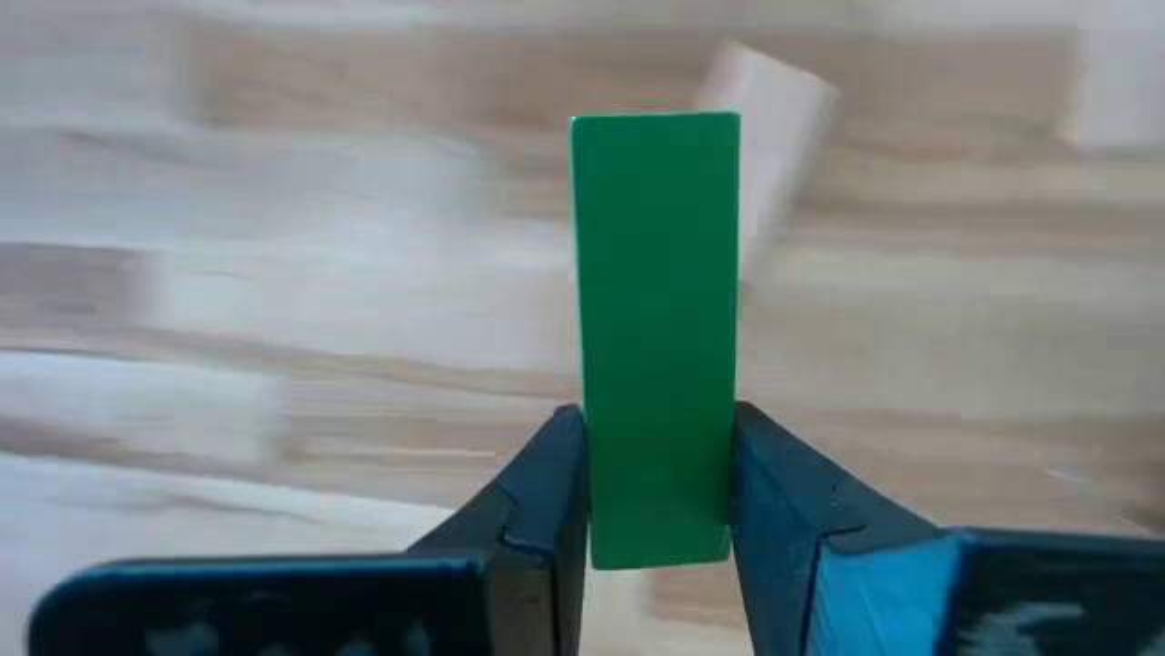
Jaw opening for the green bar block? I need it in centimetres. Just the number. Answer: 2.4
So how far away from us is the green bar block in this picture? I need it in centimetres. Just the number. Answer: 8.5
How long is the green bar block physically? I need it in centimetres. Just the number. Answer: 7.0
